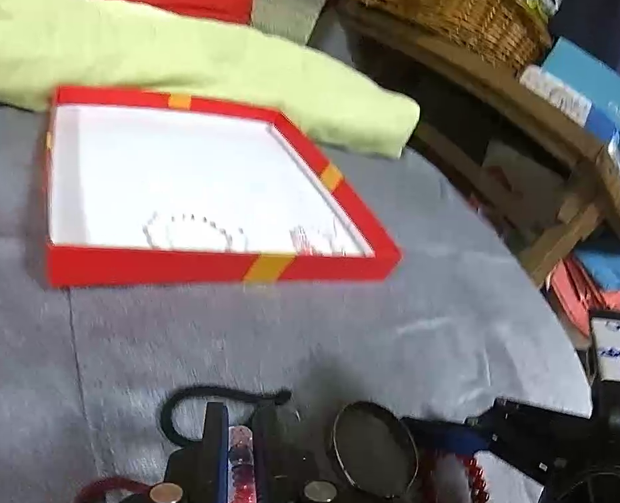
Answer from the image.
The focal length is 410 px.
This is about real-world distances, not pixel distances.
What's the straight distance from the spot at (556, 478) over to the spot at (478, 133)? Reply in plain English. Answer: Close to 100.4 centimeters.
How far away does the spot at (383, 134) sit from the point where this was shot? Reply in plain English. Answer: It's roughly 60.6 centimeters from the lens.
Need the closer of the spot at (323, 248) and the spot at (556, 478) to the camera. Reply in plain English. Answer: It looks like the spot at (556, 478) is nearer.
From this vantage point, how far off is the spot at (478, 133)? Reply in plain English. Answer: 100.7 centimeters, roughly.
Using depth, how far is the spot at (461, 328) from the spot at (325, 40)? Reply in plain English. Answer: I'd say 102.6 centimeters.
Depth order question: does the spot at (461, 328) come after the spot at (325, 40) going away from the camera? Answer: no
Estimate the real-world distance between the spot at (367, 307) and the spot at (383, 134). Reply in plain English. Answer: I get 37.6 centimeters.
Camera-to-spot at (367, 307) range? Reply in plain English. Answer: Around 31.1 centimeters.
